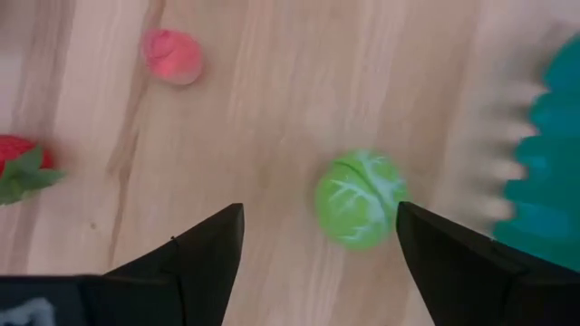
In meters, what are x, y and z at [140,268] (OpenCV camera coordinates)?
(-0.031, 0.022, 0.060)

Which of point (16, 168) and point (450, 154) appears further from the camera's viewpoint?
point (450, 154)

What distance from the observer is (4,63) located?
0.535ft

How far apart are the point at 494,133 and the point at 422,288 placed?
0.486ft

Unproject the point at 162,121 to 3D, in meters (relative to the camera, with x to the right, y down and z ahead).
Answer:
(-0.076, -0.025, 0.172)

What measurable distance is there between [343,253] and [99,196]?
0.502 ft

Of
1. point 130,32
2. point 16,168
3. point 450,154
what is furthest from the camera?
point 450,154

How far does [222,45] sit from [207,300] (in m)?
0.145

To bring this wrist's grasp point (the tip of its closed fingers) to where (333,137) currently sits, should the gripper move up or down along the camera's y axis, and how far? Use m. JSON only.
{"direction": "up", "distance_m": 0.035}

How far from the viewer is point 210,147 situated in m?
0.175

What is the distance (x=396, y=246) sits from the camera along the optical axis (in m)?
0.189

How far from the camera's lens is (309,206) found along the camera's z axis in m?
0.183

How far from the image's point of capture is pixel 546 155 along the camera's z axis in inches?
6.07

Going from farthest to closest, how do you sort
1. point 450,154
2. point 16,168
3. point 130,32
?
point 450,154 > point 130,32 > point 16,168

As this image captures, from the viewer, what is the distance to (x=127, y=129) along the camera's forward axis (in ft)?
0.560

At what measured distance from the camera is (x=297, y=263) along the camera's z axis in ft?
0.607

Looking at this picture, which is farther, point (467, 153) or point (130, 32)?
point (467, 153)

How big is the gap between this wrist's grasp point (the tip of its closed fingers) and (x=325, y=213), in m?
0.041

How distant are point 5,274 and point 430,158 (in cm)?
27.2

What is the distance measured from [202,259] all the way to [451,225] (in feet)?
0.226

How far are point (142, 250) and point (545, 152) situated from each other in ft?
0.771

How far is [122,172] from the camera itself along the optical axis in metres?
0.172

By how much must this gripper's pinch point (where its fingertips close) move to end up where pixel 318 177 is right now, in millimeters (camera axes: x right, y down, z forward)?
(6, -10, 73)

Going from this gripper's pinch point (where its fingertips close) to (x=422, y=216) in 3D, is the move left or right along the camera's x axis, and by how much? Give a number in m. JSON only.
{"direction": "right", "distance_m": 0.030}

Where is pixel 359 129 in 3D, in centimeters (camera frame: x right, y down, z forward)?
(4.2, -2.2, 18.2)

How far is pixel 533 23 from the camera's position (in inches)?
7.28
